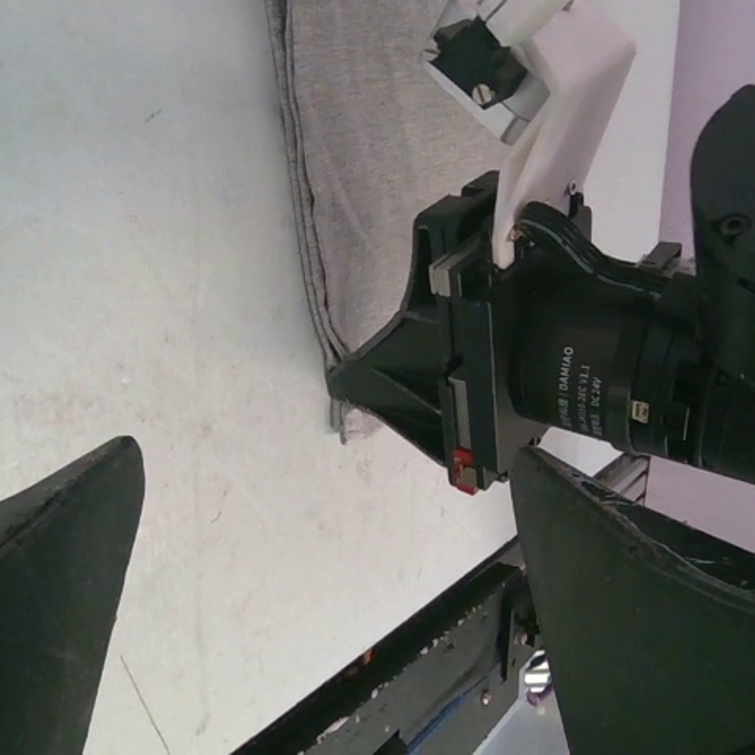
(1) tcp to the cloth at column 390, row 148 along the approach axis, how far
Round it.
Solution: 8 inches
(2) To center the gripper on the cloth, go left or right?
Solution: right
